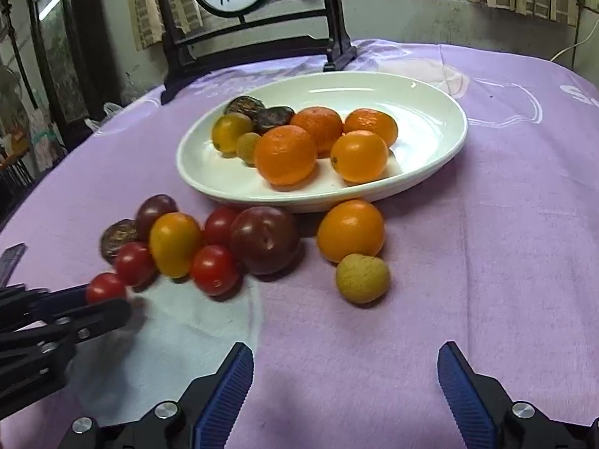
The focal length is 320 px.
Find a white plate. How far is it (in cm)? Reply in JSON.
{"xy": [432, 120], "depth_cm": 27.1}
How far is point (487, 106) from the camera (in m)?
0.295
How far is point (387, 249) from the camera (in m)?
0.188
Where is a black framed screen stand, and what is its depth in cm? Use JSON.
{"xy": [186, 66], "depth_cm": 49.4}
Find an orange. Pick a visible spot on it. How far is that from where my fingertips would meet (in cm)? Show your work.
Where the fingertips would meet: at (349, 352), depth ~ 12.9 cm
Orange: at (351, 227), depth ~ 16.7 cm
Forward = object depth - fingertip depth = 16.7 - 12.9 = 3.8 cm
Right of the fingertips ~ 0.2 cm
Down from the fingertips ~ -5.7 cm
Distance = sqrt(forward**2 + right**2 + down**2) = sqrt(3.8**2 + 0.2**2 + (-5.7)**2) = 6.9 cm
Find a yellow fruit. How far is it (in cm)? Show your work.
Position in the image: (363, 277)
Opposite edges: (335, 279), (389, 279)
Span in pixels = 389 - 335 = 54 px
True span ~ 2.7 cm
Depth = focal length * true span / span in pixels = 320 * 2.7 / 54 = 16.0 cm
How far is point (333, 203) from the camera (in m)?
0.180
